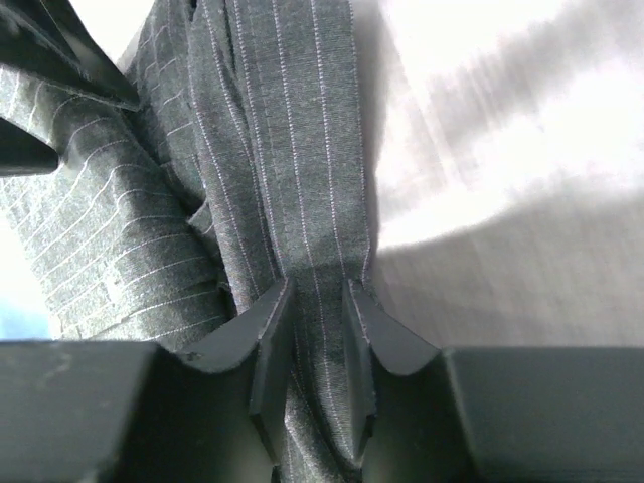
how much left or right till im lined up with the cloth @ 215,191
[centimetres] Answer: 3.5 cm to the left
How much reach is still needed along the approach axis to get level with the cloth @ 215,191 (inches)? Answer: Around 0.8 in
